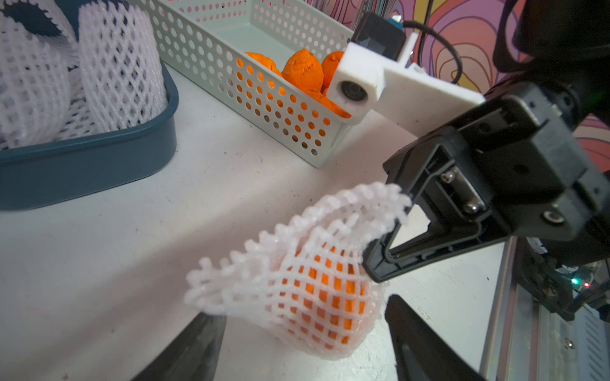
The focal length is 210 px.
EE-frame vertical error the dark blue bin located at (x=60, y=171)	up 32 millimetres
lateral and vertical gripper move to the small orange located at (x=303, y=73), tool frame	left 4 millimetres and up 86 millimetres
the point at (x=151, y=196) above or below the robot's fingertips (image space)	above
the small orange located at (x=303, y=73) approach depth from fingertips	275 millimetres
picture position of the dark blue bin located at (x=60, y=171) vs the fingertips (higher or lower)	higher
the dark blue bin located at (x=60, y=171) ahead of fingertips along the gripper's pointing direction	71 millimetres
